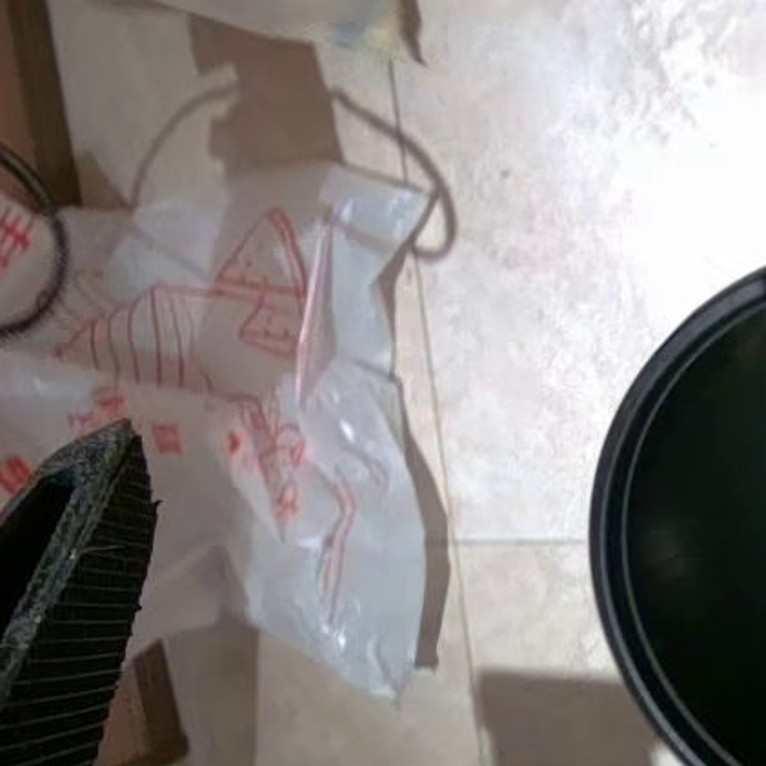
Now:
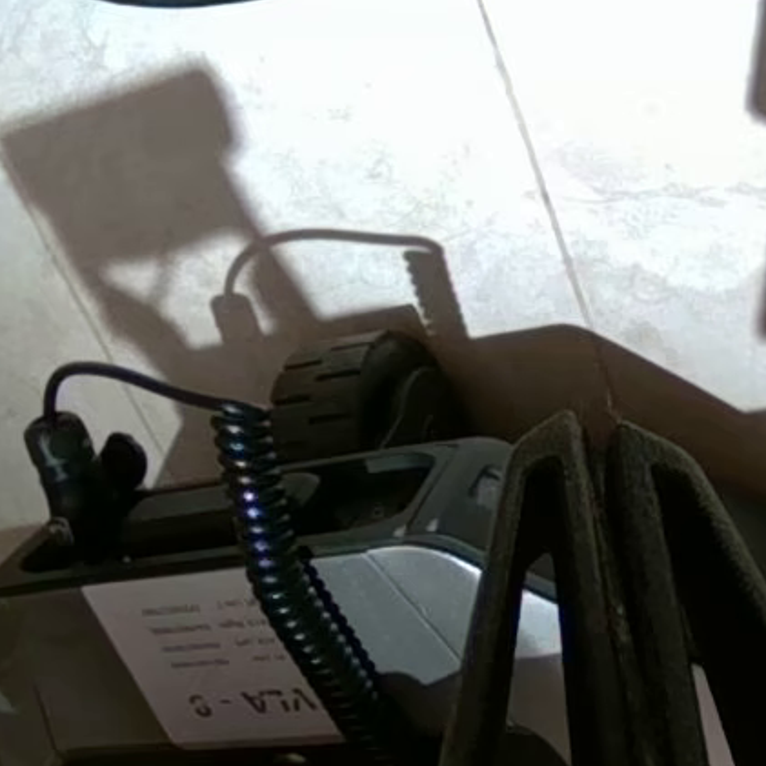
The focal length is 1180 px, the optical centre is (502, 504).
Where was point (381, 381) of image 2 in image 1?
out of view
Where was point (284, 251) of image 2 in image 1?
out of view
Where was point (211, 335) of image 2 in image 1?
out of view
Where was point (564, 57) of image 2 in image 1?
out of view
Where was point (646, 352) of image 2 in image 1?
out of view
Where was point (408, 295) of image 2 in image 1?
out of view
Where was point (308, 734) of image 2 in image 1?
out of view
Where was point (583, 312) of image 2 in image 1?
out of view
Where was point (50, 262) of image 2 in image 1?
out of view
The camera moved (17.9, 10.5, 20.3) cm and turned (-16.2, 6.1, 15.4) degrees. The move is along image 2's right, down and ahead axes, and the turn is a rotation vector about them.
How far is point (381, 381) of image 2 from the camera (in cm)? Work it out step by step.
Same point in image 1: out of view, so can't triangulate
Depth ≈ 60.1 cm
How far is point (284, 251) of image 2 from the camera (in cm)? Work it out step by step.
Same point in image 1: out of view, so can't triangulate
Depth ≈ 66.5 cm
